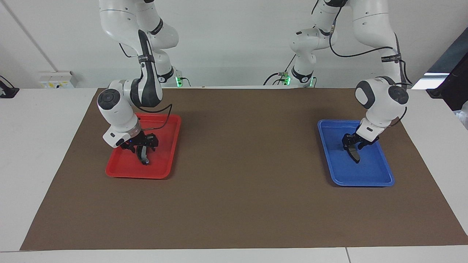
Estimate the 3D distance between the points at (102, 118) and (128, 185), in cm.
41.0
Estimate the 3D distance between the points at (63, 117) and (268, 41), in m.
1.403
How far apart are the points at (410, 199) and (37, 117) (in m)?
1.716
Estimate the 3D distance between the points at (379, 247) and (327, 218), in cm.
18.8
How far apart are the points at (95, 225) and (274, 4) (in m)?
1.571
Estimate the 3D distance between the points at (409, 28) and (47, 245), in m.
2.454
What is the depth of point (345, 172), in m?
0.956
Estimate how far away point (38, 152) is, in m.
0.985
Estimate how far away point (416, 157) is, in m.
1.018
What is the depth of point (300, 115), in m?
1.140
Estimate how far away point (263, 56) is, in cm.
182.9
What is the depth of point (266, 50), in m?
1.773
